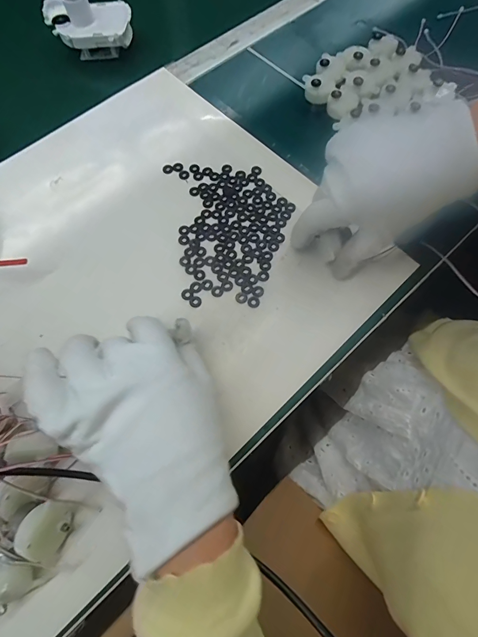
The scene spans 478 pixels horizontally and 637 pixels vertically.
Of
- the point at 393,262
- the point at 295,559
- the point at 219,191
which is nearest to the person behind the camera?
the point at 393,262

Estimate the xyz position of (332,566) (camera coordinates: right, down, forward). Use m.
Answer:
(0.108, 0.284, 0.388)

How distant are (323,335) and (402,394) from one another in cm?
9.7

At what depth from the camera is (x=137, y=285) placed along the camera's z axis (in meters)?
0.31

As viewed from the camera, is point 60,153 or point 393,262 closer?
point 393,262

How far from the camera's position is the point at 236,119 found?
15.02 inches

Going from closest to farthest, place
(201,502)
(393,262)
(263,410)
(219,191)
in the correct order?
(201,502) → (263,410) → (393,262) → (219,191)

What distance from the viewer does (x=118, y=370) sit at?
0.21m

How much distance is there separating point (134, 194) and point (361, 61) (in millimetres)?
286

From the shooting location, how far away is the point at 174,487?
17.6cm

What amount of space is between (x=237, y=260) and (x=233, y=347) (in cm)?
8.4

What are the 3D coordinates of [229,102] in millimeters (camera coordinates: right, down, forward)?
(-10, -251, 394)

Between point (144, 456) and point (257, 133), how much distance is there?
0.34 m

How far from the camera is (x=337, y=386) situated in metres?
0.39

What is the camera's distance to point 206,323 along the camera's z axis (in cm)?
29.8

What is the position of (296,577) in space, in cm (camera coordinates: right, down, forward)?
(6.4, 28.4, 37.4)

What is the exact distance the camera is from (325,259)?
308mm

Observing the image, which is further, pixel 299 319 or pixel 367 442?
pixel 367 442

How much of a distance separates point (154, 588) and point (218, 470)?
0.06 meters

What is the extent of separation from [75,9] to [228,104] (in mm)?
201

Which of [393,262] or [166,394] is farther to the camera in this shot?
[393,262]

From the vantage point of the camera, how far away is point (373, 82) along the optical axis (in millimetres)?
356

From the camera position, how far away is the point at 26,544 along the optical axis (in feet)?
0.72
